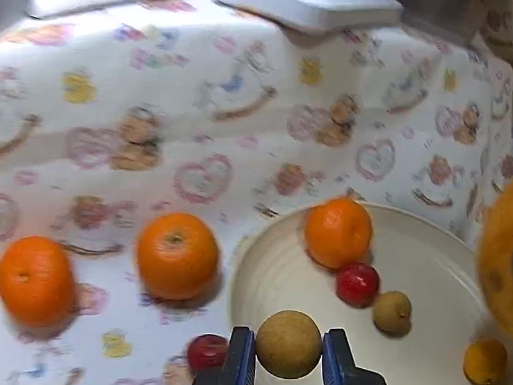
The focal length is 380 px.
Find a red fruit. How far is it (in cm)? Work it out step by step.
Pixel: (356, 284)
Edges: (336, 275), (377, 292)
Span in the image = sqrt((377 - 336)**2 + (292 - 275)**2) = 44 px
Physical span ~ 2.8 cm
Depth = focal length * physical span / span in the image = 380 * 2.8 / 44 = 24.2 cm
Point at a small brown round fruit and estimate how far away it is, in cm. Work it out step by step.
Pixel: (287, 340)
Edges: (288, 310), (288, 378)
Span in the image = 378 - 310 = 68 px
Physical span ~ 2.2 cm
Depth = focal length * physical span / span in the image = 380 * 2.2 / 68 = 12.3 cm
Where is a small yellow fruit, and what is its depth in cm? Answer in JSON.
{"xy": [484, 362], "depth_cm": 19.4}
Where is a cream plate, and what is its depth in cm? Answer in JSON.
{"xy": [422, 261], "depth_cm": 26.8}
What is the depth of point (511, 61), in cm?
29.9
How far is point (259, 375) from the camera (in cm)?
17.9
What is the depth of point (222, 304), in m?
0.23
